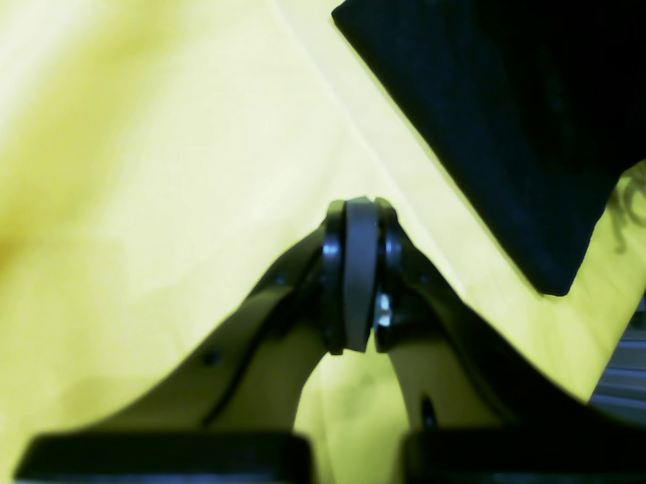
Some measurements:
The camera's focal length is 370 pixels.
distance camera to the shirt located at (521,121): 23.6 centimetres.
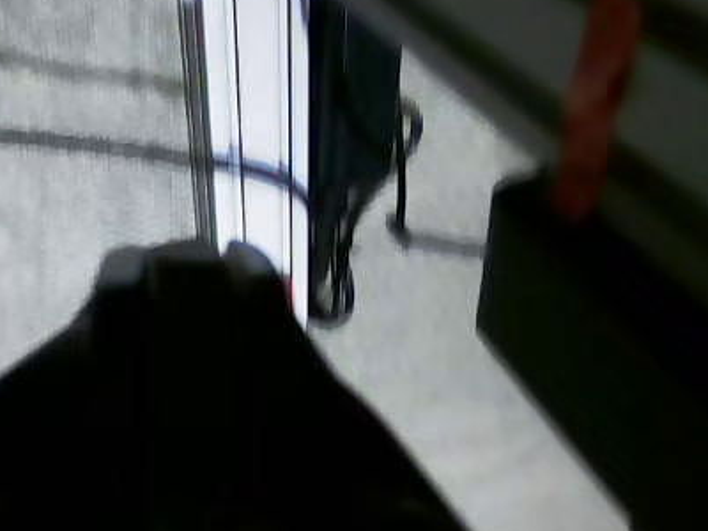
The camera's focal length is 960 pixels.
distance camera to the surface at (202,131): 61.1 centimetres.
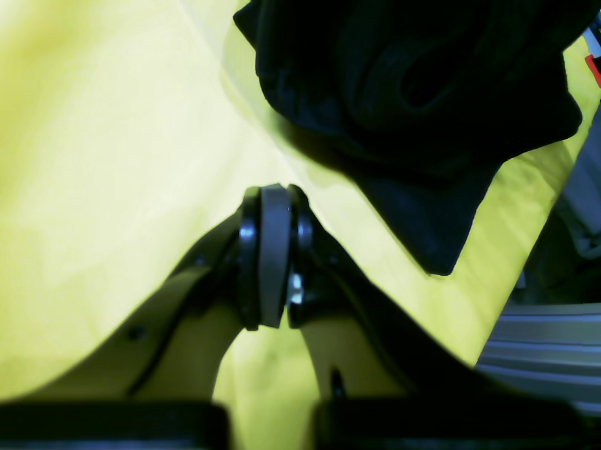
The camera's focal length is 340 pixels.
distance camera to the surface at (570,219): 95.9 centimetres.
